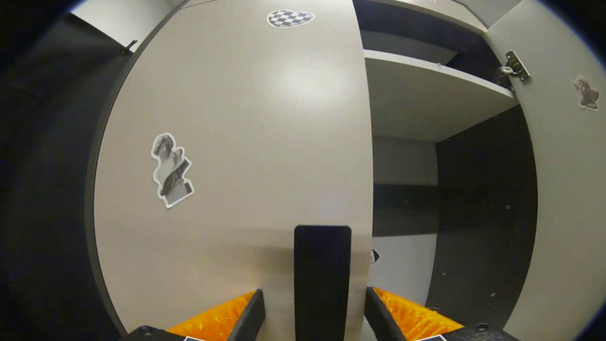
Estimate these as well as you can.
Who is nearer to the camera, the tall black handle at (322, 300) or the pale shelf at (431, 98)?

The tall black handle is closer.

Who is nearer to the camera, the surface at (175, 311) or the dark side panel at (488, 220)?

The surface at (175, 311) is closer.

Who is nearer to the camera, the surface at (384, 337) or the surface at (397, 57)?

The surface at (384, 337) is closer.

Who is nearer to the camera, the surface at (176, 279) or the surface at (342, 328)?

The surface at (342, 328) is closer.

